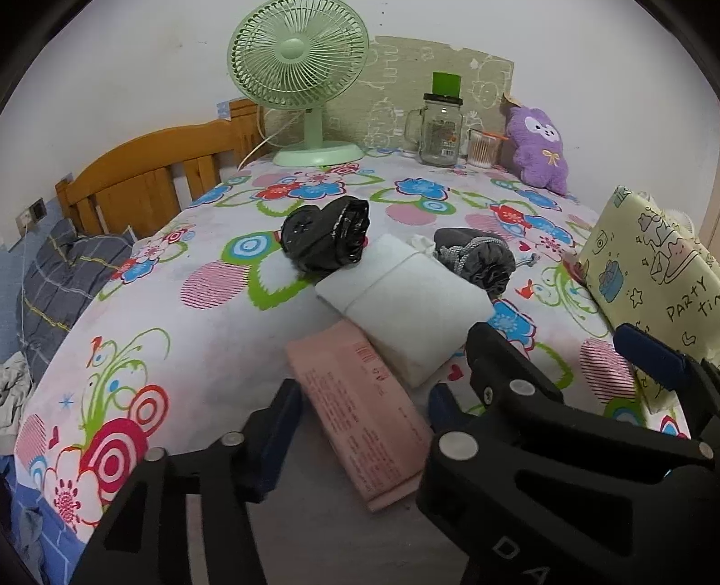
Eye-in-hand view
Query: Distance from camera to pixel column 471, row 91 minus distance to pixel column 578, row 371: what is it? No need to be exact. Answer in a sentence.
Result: In this image, pixel column 471, row 91 is behind pixel column 578, row 371 by roughly 34 centimeters.
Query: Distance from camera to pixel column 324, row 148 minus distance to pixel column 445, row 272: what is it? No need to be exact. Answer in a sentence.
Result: In this image, pixel column 324, row 148 is behind pixel column 445, row 272 by roughly 32 centimeters.
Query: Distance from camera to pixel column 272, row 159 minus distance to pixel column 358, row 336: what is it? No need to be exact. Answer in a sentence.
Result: In this image, pixel column 272, row 159 is behind pixel column 358, row 336 by roughly 37 centimeters.
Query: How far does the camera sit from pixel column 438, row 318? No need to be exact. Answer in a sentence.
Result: The range from the camera to pixel column 438, row 318 is 14 centimeters.
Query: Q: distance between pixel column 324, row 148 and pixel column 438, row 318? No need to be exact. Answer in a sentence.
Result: The distance separating pixel column 324, row 148 and pixel column 438, row 318 is roughly 46 centimeters.
